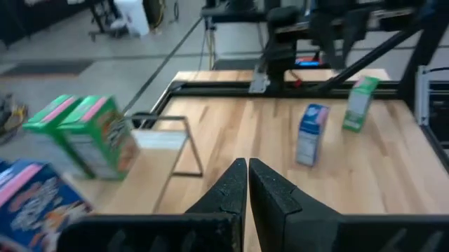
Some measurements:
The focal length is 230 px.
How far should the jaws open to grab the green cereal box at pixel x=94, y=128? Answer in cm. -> 8.1 cm.
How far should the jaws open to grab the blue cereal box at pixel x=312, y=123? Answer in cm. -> 4.5 cm.
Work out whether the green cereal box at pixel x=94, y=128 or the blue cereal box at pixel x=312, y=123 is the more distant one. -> The blue cereal box.
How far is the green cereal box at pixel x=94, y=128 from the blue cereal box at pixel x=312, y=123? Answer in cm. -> 37.4 cm.
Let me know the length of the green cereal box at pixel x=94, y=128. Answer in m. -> 0.123 m.
